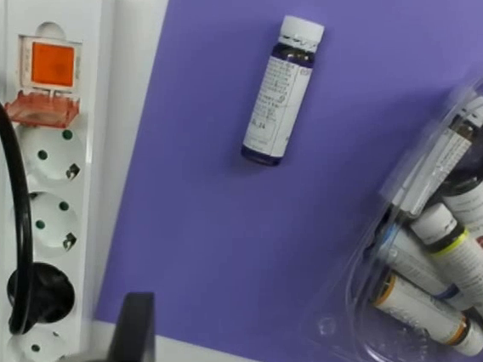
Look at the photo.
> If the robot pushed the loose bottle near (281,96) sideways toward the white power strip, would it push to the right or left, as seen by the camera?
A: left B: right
A
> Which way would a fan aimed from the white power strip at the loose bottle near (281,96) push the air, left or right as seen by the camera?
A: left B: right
B
